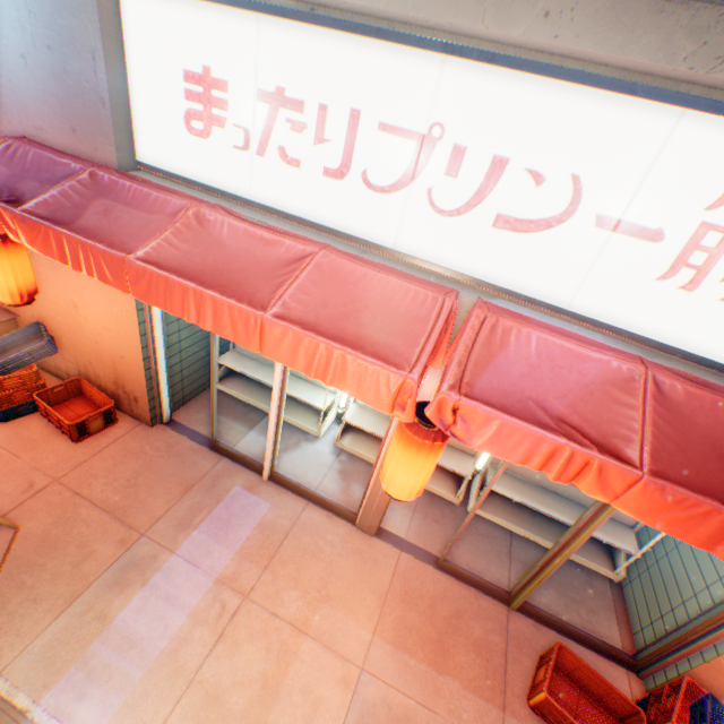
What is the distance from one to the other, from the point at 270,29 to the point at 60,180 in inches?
101

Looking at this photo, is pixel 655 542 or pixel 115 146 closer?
pixel 115 146

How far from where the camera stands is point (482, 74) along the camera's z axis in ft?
8.27

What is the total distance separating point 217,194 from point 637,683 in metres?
7.41

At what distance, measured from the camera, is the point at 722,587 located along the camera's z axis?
154 inches

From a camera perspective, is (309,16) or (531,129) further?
(309,16)

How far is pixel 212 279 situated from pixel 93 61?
2450 mm

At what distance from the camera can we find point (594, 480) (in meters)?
2.25

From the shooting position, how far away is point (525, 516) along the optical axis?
232 inches

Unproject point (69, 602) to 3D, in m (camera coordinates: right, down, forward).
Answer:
(-3.06, 2.52, 3.79)

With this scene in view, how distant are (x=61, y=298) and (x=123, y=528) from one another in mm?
3344

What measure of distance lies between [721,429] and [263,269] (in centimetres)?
356

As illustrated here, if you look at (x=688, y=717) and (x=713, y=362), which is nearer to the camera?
(x=713, y=362)

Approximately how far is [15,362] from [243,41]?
5.24 metres

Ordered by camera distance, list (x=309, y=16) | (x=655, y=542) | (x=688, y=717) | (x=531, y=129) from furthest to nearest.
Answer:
1. (x=655, y=542)
2. (x=688, y=717)
3. (x=309, y=16)
4. (x=531, y=129)

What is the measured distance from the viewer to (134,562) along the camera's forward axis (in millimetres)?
4219

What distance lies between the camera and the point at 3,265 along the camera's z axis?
4.18m

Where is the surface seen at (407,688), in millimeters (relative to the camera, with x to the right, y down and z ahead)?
(485, 3457, 3834)

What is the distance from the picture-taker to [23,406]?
5578mm

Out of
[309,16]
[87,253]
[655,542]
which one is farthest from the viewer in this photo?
[655,542]

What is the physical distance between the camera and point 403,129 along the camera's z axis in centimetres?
285

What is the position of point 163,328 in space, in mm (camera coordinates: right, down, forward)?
(-2819, -474, 5141)

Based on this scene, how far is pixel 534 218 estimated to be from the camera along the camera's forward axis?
2789mm
